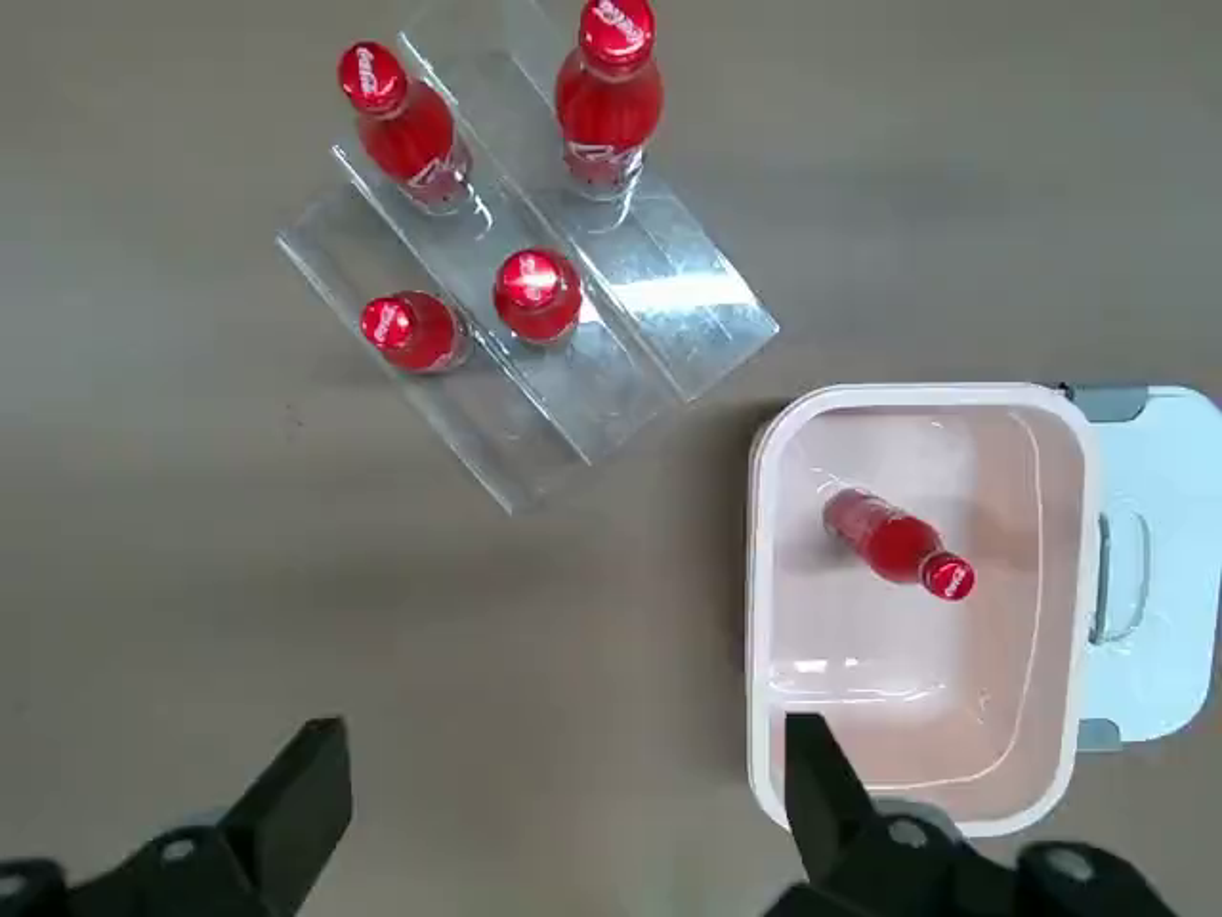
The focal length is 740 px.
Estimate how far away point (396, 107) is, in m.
0.345
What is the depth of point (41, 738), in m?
0.648
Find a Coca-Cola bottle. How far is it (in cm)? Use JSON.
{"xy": [902, 545], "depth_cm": 51.4}
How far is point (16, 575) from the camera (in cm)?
62.7
